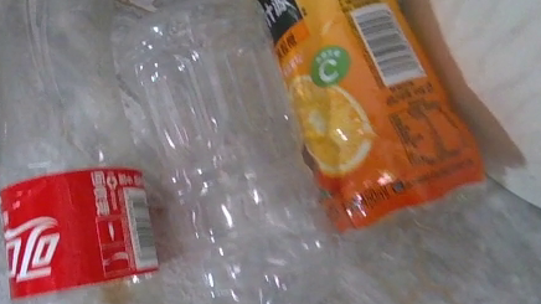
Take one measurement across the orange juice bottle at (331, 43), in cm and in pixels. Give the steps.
Actual size ≈ 5.1 cm
Endpoints: (280, 66), (399, 14)
Apparent size = √((399 - 280)² + (66 - 14)²) = 130 px
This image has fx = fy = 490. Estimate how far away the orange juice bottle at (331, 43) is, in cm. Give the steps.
Distance = focal length × actual size / apparent size = 490 × 5.1 / 130 = 19.2 cm
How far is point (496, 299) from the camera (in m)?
0.223
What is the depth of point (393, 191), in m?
0.177
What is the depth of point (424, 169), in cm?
17.5
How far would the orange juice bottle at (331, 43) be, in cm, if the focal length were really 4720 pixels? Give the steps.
Distance = focal length × actual size / apparent size = 4720 × 5.1 / 130 = 185.2 cm
